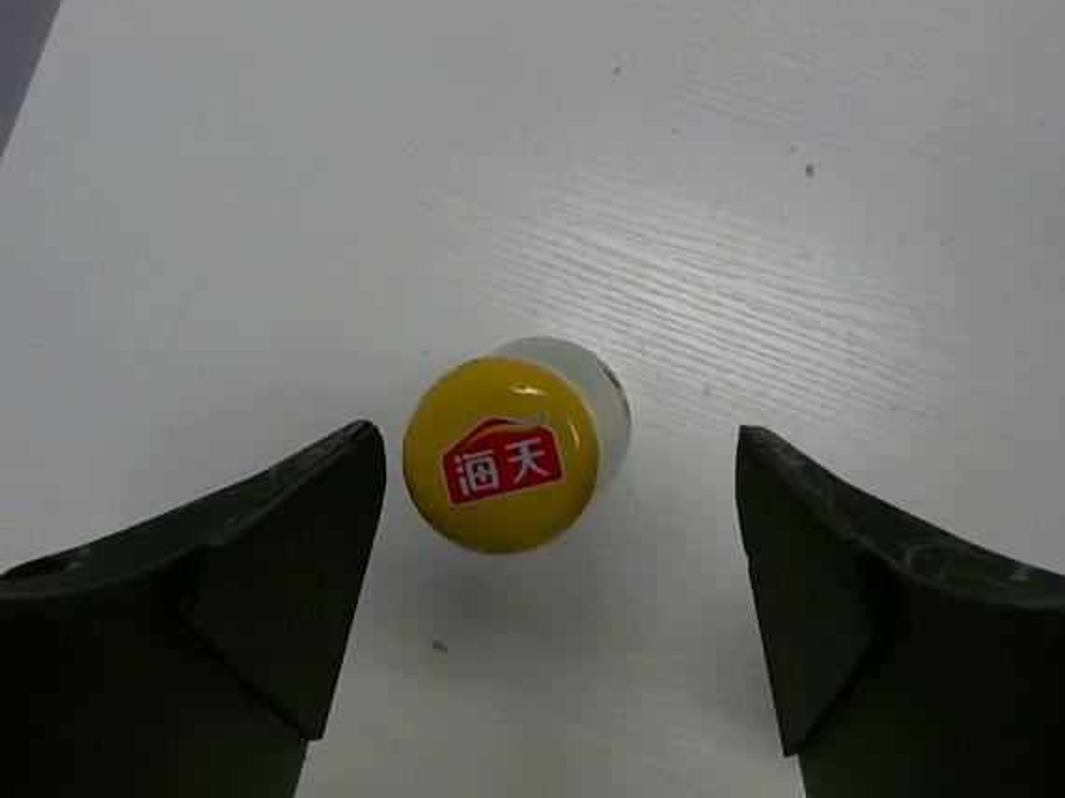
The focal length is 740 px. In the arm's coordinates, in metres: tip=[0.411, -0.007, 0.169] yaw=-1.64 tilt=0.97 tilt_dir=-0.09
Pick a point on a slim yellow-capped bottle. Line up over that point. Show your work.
Slim yellow-capped bottle: pixel (519, 433)
Where the gripper would land: (556, 439)
Error right in the picture ~ -0.005 m
Error up in the picture ~ 0.002 m
Picture right, in the arm's axes = (cos(yaw), sin(yaw)) = (cos(-1.64), sin(-1.64)) = (-0.069, -0.998)
Picture up, in the arm's axes = (-sin(yaw), cos(yaw)) = (0.998, -0.069)
Move = error right * picture right + error up * picture up = -0.005 * (-0.069, -0.998) + 0.002 * (0.998, -0.069) = (0.002, 0.005) m
Target = tip + move = (0.411, -0.007) + (0.002, 0.005) = (0.413, -0.002) m
Distance to move = sqrt(0.002**2 + 0.005**2) = 0.005 m
Lined up before the move (within 0.02 m)? 0.005 < 0.02, so yes
